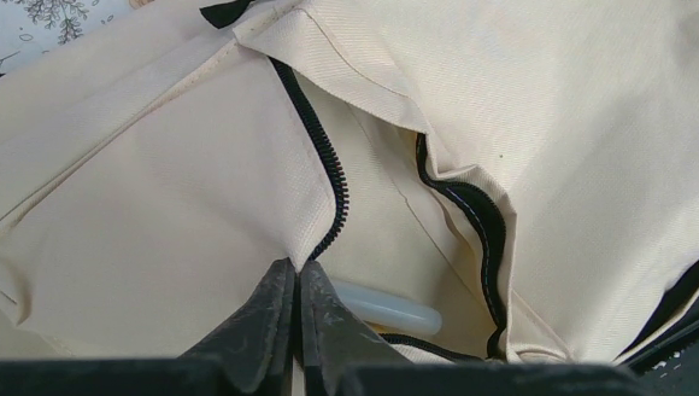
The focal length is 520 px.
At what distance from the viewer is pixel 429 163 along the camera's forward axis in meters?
0.23

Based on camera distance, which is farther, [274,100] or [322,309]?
[274,100]

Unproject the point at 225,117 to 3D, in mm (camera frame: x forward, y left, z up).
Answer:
(179, 44, 28)

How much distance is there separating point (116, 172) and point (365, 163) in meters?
0.11

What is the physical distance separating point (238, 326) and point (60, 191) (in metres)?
0.13

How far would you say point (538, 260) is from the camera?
268 mm

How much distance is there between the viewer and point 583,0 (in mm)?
275

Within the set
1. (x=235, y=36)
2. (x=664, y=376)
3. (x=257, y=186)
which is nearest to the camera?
(x=257, y=186)

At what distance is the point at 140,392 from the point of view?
0.03 m

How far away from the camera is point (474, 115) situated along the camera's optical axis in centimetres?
26.0

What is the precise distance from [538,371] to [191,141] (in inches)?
6.56

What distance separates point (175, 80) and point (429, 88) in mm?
116

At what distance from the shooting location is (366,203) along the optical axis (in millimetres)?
255

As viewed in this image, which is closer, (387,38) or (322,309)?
(322,309)

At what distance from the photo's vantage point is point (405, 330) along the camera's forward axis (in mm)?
254

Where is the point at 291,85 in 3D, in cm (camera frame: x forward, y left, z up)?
(17.4, 2.0, 3.8)

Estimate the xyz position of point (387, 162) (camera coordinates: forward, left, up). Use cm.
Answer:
(25.3, -1.8, 1.7)

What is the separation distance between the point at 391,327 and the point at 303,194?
123 mm

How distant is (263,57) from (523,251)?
0.17m

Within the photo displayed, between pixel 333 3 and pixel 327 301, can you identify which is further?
pixel 333 3

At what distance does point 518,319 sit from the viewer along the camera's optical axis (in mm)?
250

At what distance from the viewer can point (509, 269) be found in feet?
0.75

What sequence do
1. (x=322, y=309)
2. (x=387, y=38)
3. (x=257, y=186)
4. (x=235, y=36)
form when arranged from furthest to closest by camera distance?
(x=387, y=38)
(x=235, y=36)
(x=257, y=186)
(x=322, y=309)
